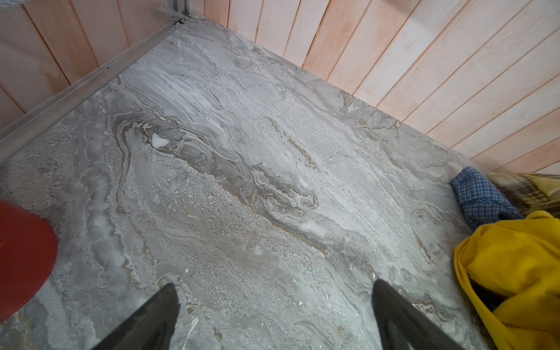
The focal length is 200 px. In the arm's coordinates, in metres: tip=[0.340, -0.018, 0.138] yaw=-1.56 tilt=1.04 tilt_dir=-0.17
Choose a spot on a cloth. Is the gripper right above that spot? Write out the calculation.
Cloth: pixel (485, 206)
Going straight down, the gripper lands at: (235, 301)
Error right in the picture: about 0.407 m
Error up in the picture: about 0.131 m
Picture right, in the arm's axes = (cos(yaw), sin(yaw)) = (cos(-1.56), sin(-1.56)) = (0.011, -1.000)
Picture up, in the arm's axes = (-sin(yaw), cos(yaw)) = (1.000, 0.011)
Move = error right * picture right + error up * picture up = 0.407 * (0.011, -1.000) + 0.131 * (1.000, 0.011) = (0.135, -0.406) m
New position = tip + move = (0.340, -0.018) + (0.135, -0.406) = (0.475, -0.424) m
Length of the move = sqrt(0.135^2 + (-0.406)^2) = 0.428 m
Lined up (within 0.02 m)? 0.428 >= 0.02, so no
